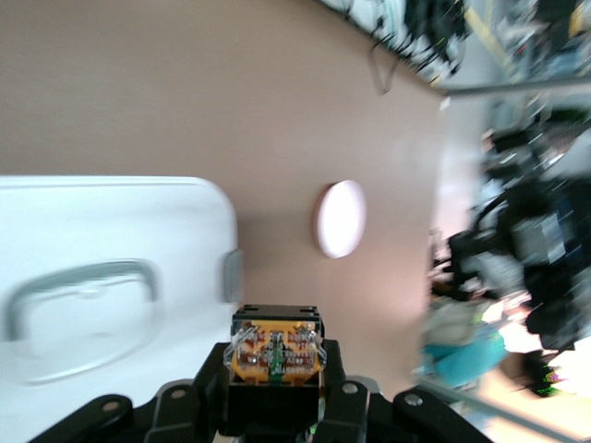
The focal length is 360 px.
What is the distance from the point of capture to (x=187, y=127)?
540 mm

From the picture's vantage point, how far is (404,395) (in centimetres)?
11.1

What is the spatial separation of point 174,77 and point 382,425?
0.531 meters

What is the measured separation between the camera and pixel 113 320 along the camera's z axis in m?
0.333

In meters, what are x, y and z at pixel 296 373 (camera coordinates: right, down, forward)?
(-0.001, 0.055, 0.132)

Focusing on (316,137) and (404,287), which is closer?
(316,137)

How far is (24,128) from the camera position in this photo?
0.386 m

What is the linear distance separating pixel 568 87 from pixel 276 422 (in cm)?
136.2

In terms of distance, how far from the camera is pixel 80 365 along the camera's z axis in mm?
315

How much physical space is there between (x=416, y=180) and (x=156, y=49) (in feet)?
3.367

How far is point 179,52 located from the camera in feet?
1.690

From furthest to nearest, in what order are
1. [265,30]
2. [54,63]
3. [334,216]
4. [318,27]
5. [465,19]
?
[465,19] → [334,216] → [318,27] → [265,30] → [54,63]

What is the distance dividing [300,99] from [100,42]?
0.394m

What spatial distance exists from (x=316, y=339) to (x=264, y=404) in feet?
0.101

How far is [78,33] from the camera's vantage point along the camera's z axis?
16.30 inches

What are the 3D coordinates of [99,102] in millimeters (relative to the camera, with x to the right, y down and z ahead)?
(-247, -152, 440)

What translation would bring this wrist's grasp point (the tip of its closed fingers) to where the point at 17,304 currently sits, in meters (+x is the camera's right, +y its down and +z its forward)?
(-0.206, -0.002, 0.109)

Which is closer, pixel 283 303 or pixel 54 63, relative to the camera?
pixel 54 63

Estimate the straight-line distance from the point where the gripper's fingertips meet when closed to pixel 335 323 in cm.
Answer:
83.3

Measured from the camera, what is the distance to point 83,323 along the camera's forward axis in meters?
0.313

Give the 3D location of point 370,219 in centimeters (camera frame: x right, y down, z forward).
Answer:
(21.3, -1.8, 105.3)

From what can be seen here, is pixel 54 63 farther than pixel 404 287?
No

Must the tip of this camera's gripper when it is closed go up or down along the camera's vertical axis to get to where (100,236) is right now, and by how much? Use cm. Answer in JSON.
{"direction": "up", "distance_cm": 5.2}

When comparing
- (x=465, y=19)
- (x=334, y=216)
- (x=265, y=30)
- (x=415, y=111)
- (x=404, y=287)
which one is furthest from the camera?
(x=404, y=287)

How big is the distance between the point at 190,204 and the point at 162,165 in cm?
16.5

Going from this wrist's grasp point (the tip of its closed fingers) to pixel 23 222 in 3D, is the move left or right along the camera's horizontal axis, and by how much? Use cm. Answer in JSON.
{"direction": "left", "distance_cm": 19.7}

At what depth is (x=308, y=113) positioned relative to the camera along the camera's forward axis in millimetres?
763
